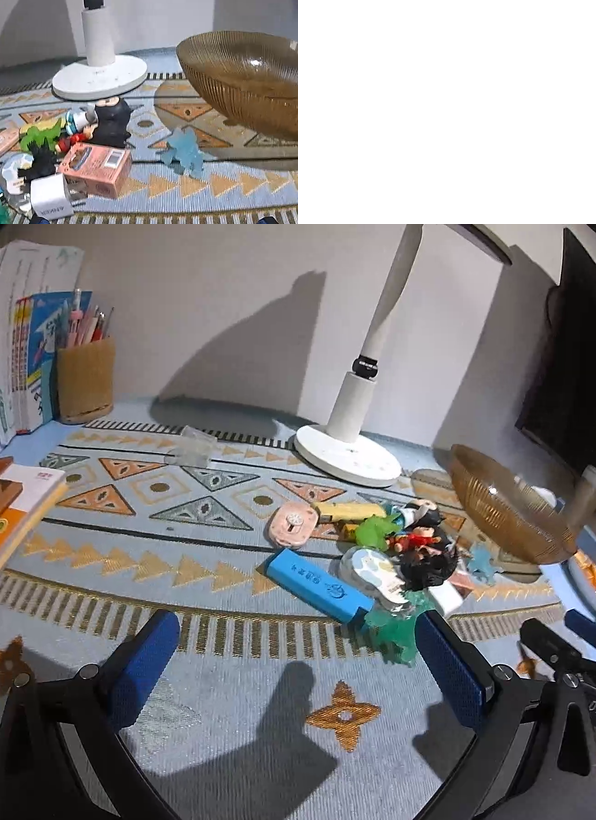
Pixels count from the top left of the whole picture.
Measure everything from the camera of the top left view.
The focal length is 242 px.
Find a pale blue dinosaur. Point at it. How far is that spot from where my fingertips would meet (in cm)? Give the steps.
Where the fingertips would meet: pixel (153, 215), depth ≈ 12.9 cm
Pale blue dinosaur: pixel (186, 152), depth ≈ 21.9 cm
Ahead = object depth - fingertip depth = 21.9 - 12.9 = 9.0 cm
Right of the fingertips ≈ 3.1 cm
Down from the fingertips ≈ -3.3 cm
Distance = √(ahead² + right² + down²) = √(9.0² + 3.1² + (-3.3)²) = 10.1 cm
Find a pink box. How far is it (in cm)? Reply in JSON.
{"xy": [95, 166], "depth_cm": 19.9}
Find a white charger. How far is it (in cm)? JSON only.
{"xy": [50, 197], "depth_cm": 16.5}
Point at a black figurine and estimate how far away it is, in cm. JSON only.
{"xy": [112, 120], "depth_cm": 24.0}
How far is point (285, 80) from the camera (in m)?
0.354
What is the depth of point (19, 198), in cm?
17.8
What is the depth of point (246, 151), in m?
0.236
